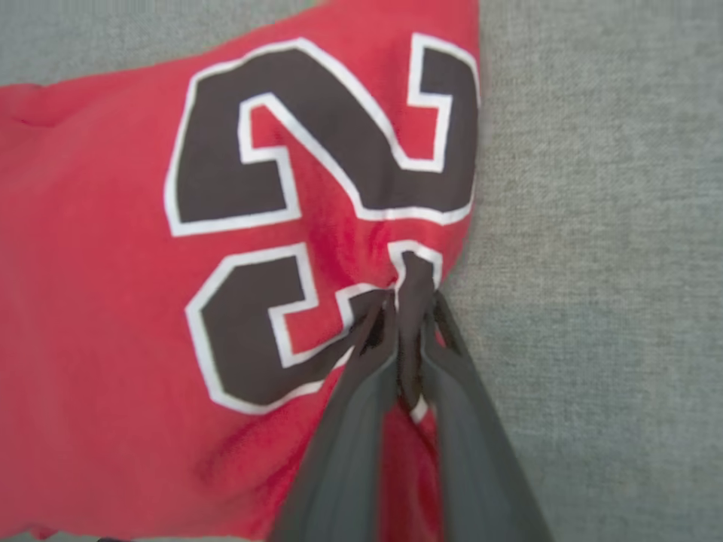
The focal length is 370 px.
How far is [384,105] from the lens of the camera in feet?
0.28

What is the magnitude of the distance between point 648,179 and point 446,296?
0.06 m

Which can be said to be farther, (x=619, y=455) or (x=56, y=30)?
(x=56, y=30)

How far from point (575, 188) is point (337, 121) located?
6.2cm

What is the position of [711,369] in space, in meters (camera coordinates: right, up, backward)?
(0.086, -0.024, -0.082)

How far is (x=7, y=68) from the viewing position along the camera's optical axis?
17.0cm

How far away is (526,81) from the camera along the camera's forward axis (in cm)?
9.6

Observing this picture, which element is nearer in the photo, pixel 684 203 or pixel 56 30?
pixel 684 203

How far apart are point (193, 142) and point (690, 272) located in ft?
0.41

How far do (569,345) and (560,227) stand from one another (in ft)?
0.10

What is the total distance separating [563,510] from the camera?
96 millimetres

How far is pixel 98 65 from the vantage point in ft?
0.49

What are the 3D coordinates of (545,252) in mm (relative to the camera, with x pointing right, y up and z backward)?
(49, 5, -94)

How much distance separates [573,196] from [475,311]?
0.129ft

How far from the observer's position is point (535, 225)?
0.312ft

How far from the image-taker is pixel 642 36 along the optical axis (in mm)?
87

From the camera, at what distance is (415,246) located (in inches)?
3.42

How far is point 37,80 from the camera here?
0.16m

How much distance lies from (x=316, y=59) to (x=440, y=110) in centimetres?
3.1

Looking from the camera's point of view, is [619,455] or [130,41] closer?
[619,455]

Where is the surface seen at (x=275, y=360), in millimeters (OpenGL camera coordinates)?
(-21, -22, -93)
